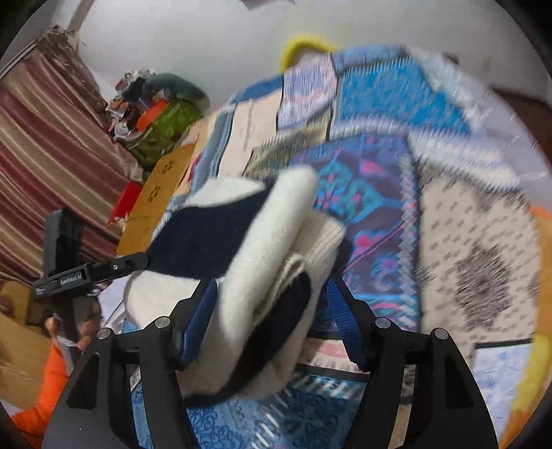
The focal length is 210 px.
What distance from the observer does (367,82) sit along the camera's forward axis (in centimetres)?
36.5

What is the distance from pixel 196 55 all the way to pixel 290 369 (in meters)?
1.734

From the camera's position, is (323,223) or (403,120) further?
(403,120)

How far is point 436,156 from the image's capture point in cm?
20.7

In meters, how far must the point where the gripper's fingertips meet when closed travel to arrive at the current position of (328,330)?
0.070

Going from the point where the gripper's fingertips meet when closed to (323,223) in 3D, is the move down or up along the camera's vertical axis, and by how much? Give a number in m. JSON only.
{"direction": "up", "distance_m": 0.041}

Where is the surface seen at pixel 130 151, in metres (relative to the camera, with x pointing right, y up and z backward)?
(-1.250, 0.701, -1.525)

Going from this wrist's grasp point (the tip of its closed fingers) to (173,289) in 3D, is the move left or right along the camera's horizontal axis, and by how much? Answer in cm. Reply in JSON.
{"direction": "left", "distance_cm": 7.9}

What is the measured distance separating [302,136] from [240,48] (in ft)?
4.007

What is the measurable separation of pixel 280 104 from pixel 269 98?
7.2 cm

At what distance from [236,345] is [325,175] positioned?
221 millimetres

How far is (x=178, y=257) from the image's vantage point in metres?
0.187

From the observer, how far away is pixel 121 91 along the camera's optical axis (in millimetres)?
1125

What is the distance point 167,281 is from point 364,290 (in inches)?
6.80

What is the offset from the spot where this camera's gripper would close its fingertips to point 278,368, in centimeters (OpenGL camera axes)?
(0.5, -5.7, 0.7)

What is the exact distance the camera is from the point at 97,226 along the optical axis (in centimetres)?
125.7

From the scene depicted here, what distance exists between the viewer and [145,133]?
1.286 metres

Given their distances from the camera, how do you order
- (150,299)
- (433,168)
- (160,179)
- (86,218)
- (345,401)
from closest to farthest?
1. (345,401)
2. (150,299)
3. (433,168)
4. (160,179)
5. (86,218)

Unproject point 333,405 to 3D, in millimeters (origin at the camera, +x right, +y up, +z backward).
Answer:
(46, -128, -110)

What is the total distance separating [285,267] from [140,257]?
0.166m

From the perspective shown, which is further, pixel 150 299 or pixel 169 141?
pixel 169 141

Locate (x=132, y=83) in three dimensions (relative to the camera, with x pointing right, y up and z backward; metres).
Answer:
(-1.030, 1.100, -1.070)

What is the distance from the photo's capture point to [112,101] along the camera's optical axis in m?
1.276

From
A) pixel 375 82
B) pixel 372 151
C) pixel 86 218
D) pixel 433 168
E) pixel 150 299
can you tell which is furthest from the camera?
pixel 86 218

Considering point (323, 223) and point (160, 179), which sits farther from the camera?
point (160, 179)

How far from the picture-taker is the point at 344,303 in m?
0.088

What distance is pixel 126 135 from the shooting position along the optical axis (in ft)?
4.500
